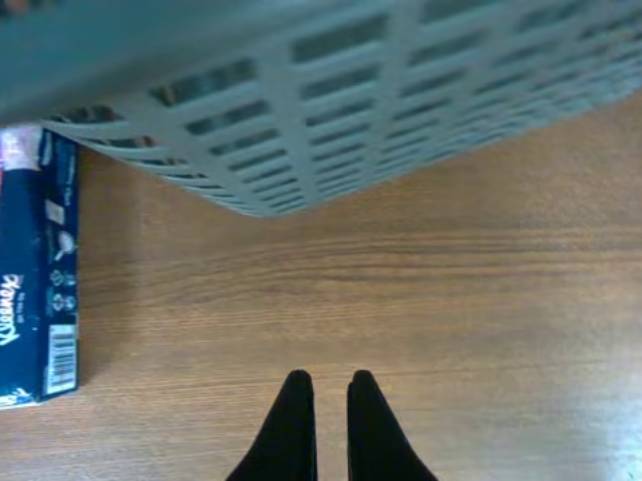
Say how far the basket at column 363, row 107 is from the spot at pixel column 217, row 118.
5.6 centimetres

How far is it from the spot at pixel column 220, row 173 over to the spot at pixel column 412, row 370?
21.7 centimetres

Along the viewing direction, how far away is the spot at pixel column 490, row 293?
32.6 centimetres

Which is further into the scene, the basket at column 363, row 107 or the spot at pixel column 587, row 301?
The spot at pixel column 587, row 301

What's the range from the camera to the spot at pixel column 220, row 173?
18.0 centimetres

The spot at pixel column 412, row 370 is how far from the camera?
31.9 centimetres

